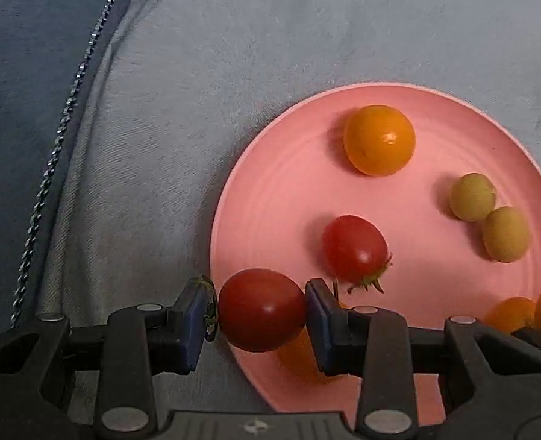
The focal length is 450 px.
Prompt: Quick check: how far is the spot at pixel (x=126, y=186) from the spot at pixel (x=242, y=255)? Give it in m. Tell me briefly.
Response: roughly 0.069 m

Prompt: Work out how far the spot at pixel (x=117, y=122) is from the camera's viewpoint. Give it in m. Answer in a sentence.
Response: The depth is 0.229 m.

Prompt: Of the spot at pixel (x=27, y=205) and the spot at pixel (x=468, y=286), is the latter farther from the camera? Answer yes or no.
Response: yes

